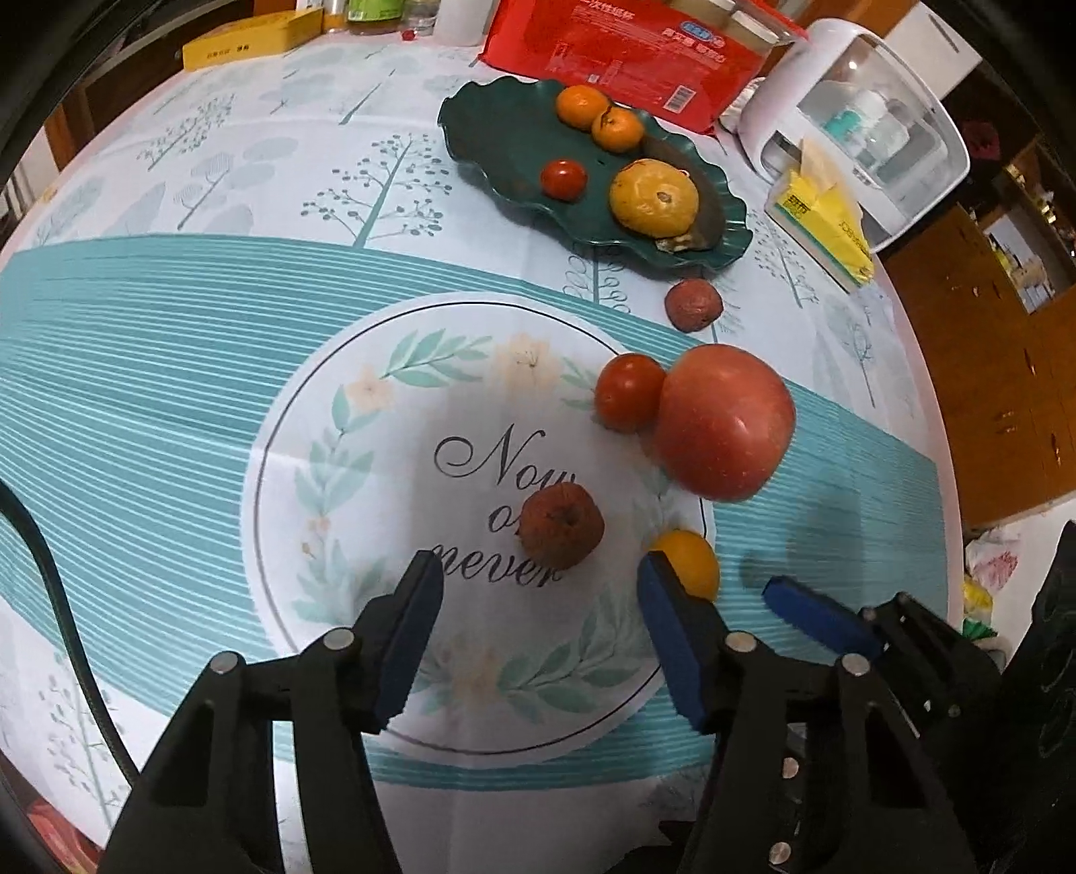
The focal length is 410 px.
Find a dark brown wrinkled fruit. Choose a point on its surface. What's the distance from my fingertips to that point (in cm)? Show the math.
Where the fingertips would meet: pixel (534, 563), depth ≈ 13.1 cm
Dark brown wrinkled fruit: pixel (562, 526), depth ≈ 13.6 cm
Forward = object depth - fingertip depth = 13.6 - 13.1 = 0.5 cm
Right of the fingertips ≈ 0.9 cm
Down from the fingertips ≈ -1.1 cm
Distance = √(forward² + right² + down²) = √(0.5² + 0.9² + (-1.1)²) = 1.5 cm
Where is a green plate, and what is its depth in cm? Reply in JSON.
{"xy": [502, 126], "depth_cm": 23.3}
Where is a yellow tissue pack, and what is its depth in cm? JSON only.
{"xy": [812, 202], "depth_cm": 28.9}
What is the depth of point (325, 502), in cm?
13.8
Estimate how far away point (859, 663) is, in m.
0.061
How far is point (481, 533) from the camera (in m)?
0.153
